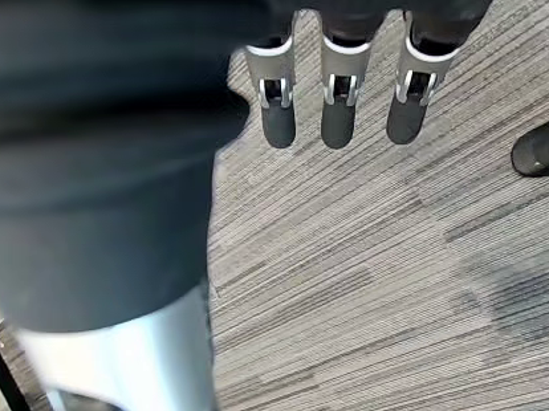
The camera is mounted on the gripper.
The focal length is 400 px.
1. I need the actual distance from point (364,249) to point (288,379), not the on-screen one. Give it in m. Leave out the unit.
0.305
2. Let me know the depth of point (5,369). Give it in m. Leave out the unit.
1.213
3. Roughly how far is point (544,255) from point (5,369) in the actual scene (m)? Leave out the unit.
1.412
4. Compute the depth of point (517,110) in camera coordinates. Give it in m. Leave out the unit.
0.505
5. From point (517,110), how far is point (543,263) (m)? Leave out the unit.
0.206
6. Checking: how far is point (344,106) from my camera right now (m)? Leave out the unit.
0.173
